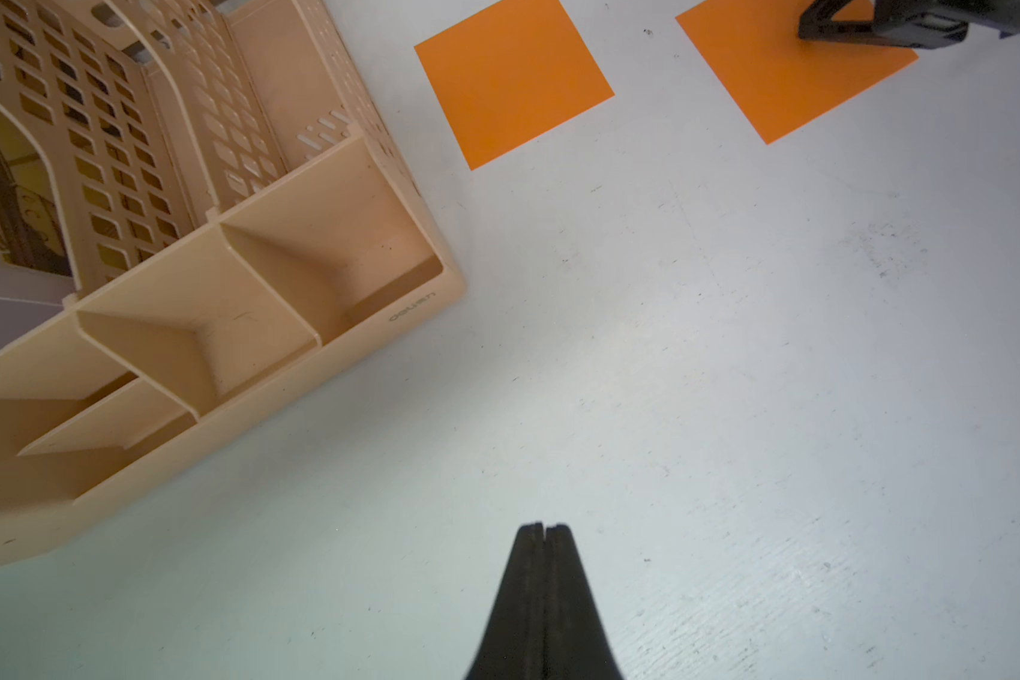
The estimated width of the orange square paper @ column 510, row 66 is 11.8 centimetres.
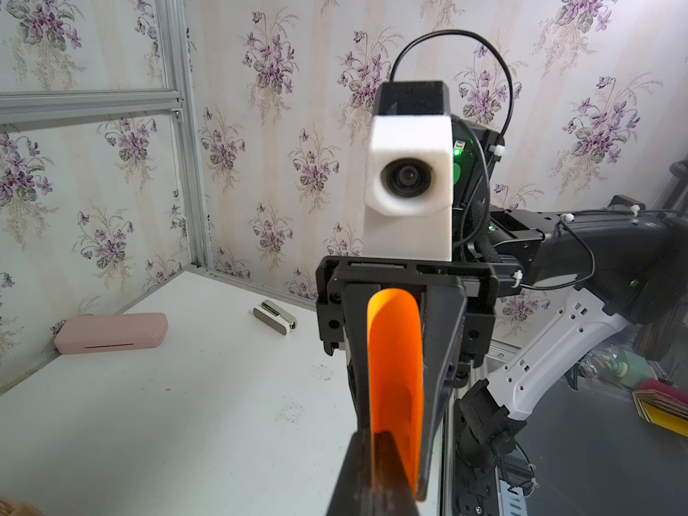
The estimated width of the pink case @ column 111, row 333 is 6.9 centimetres.
